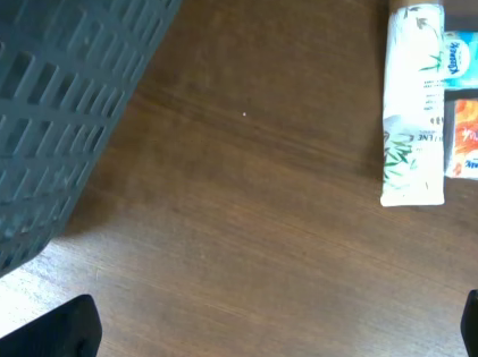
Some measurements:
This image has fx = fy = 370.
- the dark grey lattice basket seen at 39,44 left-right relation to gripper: Left
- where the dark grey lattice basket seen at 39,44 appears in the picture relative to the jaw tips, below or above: Above
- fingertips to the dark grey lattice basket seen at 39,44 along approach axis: 6 in
